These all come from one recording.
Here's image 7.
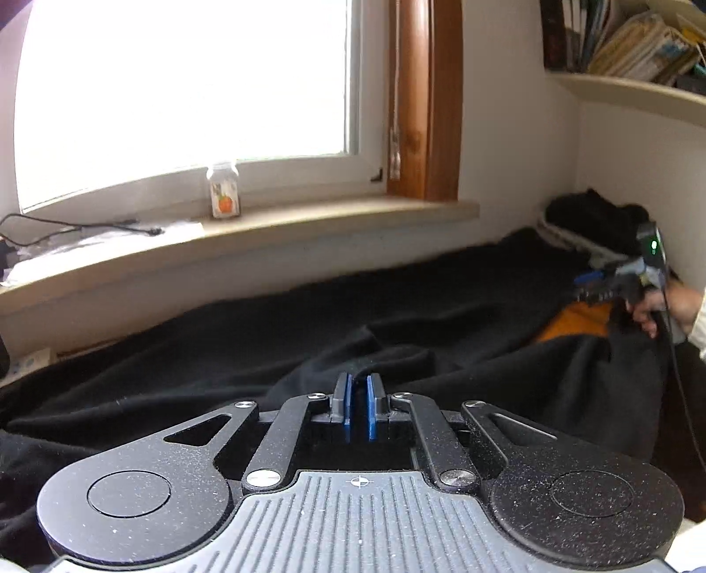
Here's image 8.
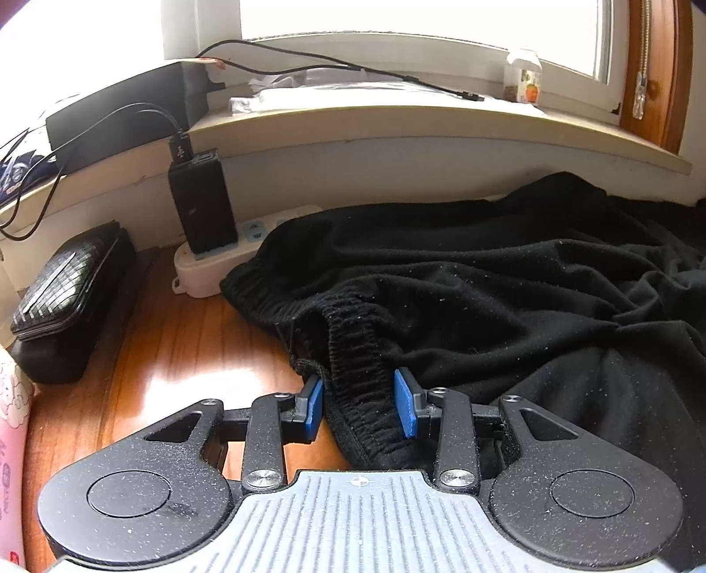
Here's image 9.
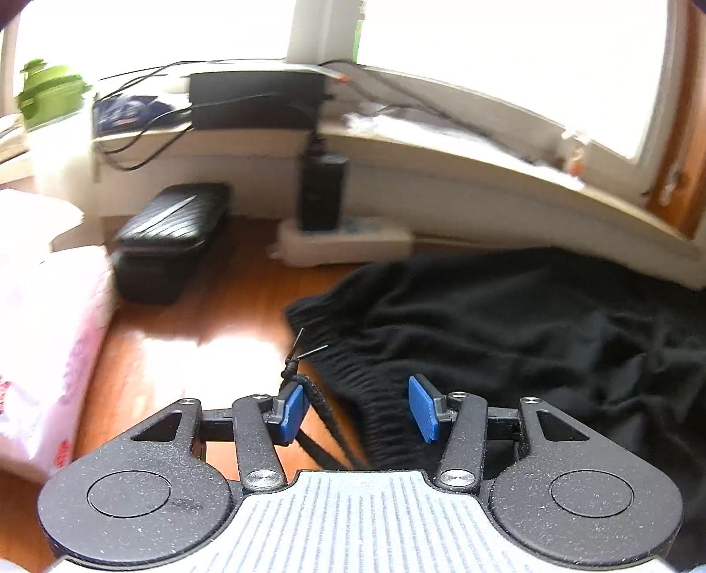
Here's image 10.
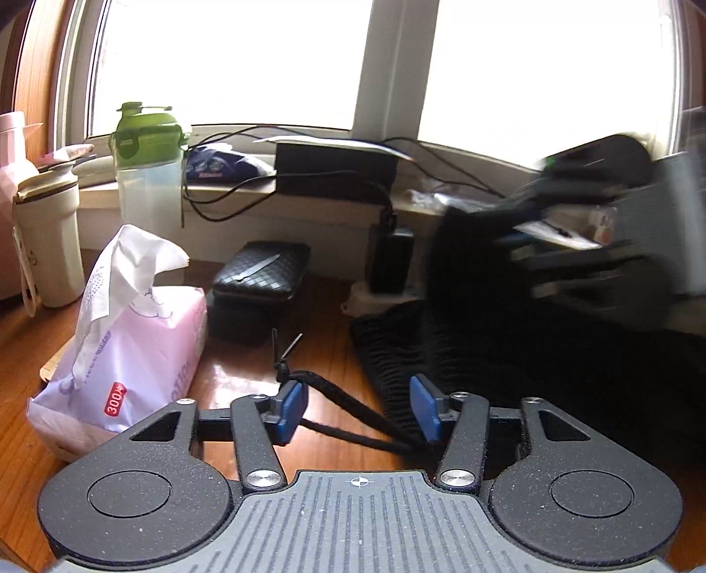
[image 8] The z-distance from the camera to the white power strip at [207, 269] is 8.5 inches.
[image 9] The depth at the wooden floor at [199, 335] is 8.4 inches.
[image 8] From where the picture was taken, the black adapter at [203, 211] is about 8.0 inches away.
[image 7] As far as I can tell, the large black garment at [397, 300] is 16.8 inches from the camera.
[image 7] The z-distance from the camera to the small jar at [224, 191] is 15.7 inches.
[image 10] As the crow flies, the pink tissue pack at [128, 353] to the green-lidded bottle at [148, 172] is 7.7 inches.
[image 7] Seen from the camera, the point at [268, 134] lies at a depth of 18.9 inches.
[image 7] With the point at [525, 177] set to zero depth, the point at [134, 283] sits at -13.7 inches.
